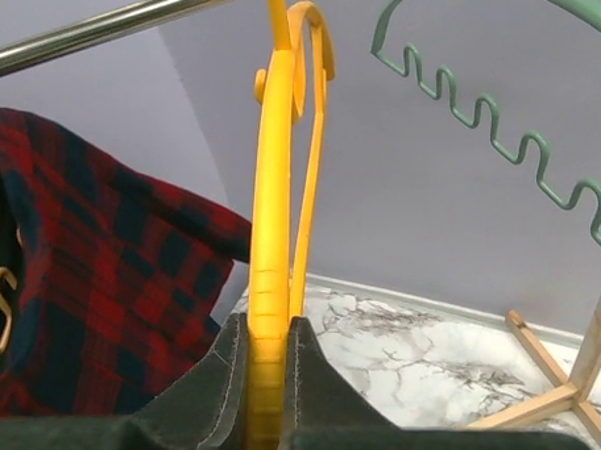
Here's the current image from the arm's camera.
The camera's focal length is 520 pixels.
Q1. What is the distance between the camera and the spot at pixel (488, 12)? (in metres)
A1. 0.475 m

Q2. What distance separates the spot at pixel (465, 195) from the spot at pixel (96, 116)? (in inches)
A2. 17.0 in

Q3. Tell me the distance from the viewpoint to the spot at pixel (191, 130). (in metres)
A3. 0.721 m

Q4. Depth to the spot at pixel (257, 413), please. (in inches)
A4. 4.3 in

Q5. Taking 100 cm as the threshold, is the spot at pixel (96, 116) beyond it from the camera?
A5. Nope

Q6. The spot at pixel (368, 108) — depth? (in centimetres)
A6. 60.0 cm

